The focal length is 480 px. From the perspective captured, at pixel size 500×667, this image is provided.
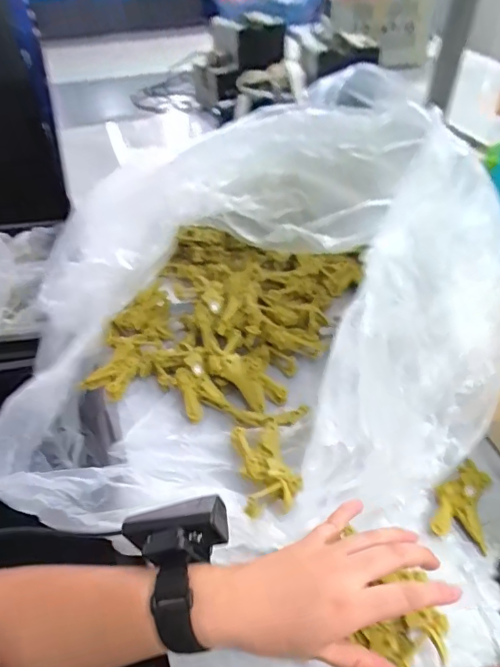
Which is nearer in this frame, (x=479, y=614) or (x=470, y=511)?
(x=479, y=614)

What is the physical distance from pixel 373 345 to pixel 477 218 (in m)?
0.13

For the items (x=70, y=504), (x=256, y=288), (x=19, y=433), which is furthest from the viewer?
(x=256, y=288)

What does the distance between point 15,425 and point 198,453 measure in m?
0.17

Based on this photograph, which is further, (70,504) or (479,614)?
(70,504)

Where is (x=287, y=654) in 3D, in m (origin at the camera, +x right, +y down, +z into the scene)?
(0.024, 0.198, 0.253)

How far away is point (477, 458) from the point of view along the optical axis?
46.9 centimetres

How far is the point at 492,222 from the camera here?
460mm

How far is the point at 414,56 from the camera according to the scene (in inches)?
65.69

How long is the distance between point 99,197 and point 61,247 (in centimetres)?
7.6

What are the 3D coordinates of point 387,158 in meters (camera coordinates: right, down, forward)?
(0.151, -0.167, 0.639)

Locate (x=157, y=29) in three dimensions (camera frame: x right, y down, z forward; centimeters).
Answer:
(-29.1, -84.3, 191.0)

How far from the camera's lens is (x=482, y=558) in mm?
374

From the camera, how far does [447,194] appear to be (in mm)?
481

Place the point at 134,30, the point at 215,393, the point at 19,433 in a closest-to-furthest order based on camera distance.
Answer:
the point at 19,433 → the point at 215,393 → the point at 134,30

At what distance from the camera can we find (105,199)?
676mm

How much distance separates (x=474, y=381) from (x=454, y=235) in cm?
12.4

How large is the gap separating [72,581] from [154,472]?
162 mm

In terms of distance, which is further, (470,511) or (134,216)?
(134,216)

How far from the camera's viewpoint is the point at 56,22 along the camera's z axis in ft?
6.81

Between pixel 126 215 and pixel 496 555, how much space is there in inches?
22.18

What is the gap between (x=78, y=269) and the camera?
2.104ft
